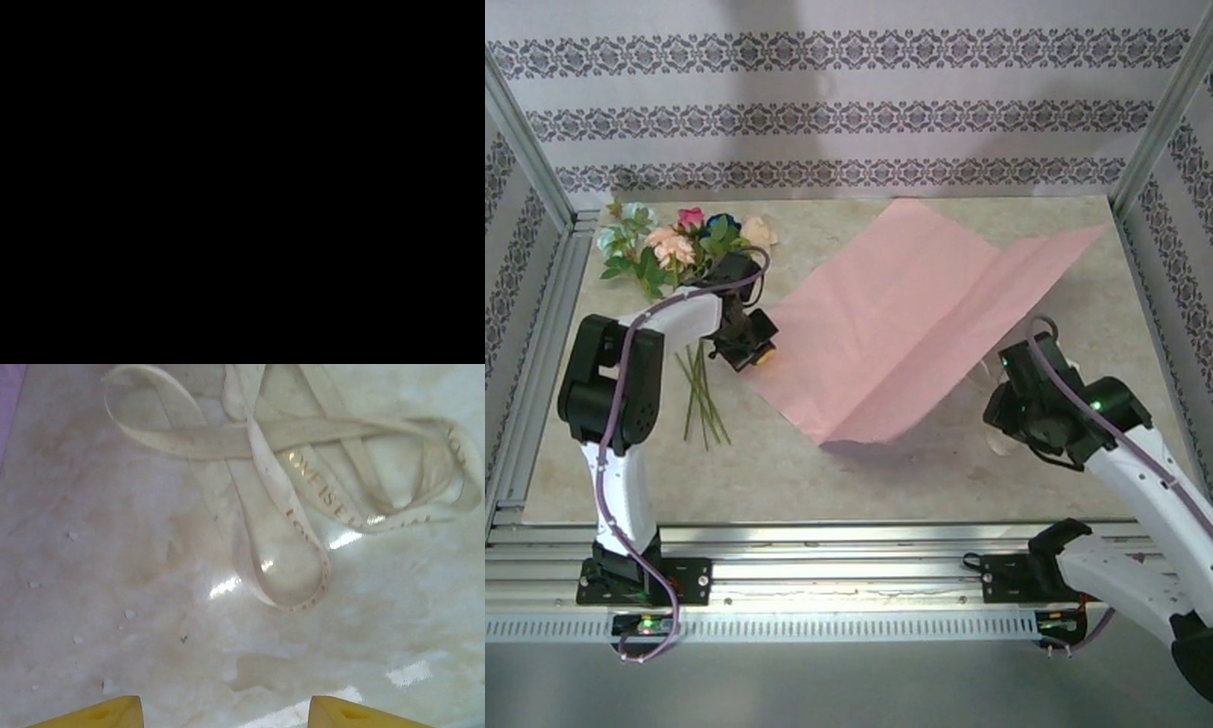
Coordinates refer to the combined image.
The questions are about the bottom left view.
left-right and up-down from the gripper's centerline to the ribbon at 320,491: Right: 62 millimetres, then up: 21 millimetres.
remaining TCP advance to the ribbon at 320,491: 164 millimetres.
